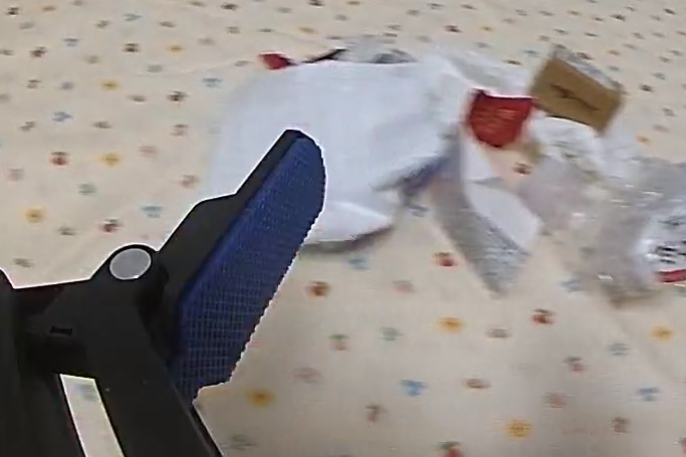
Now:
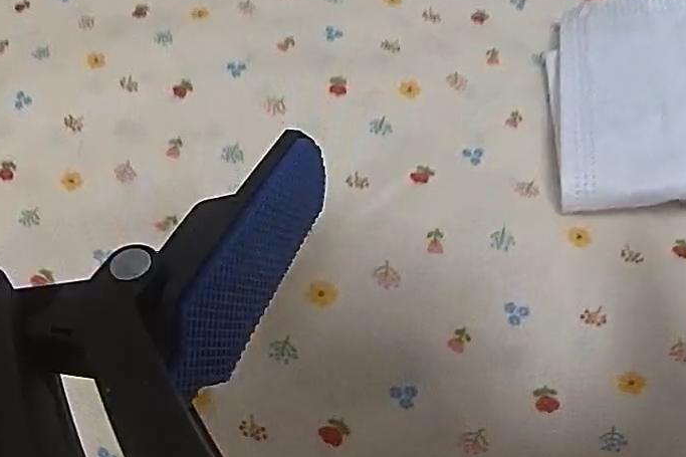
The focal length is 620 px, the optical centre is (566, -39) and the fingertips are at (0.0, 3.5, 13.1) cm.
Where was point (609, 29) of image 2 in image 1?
[262, 100]
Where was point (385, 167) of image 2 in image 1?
[86, 218]
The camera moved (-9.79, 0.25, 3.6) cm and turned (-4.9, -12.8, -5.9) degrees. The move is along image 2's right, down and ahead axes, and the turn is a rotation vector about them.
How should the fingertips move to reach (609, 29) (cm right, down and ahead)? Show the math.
In image 1: (262, 100)
Lens distortion: too large to triangulate
Depth ≈ 23.9 cm
Right of the camera = (x - centre x) * depth / focal length = (609 - 566) * 23.9 / 620 = 1.7 cm
Down from the camera = (y - centre y) * depth / focal length = (29 - (-39)) * 23.9 / 620 = 2.6 cm
Offset = (right, down, depth) - fingertips = (1.7, 2.6, 23.9) - (0.0, 3.5, 13.1) = (1.7, -0.9, 10.8) cm
Between the fingers? no
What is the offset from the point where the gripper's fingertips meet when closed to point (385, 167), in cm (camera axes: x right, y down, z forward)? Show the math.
In image 1: (86, 218)
Lens distortion: too large to triangulate
Depth ≈ 18.5 cm
Right of the camera ≈ -5.8 cm
Down from the camera ≈ 6.6 cm
Offset = (right, down, depth) - fingertips = (-5.8, 6.6, 18.5) - (0.0, 3.5, 13.1) = (-5.8, 3.1, 5.4) cm
Between the fingers? no
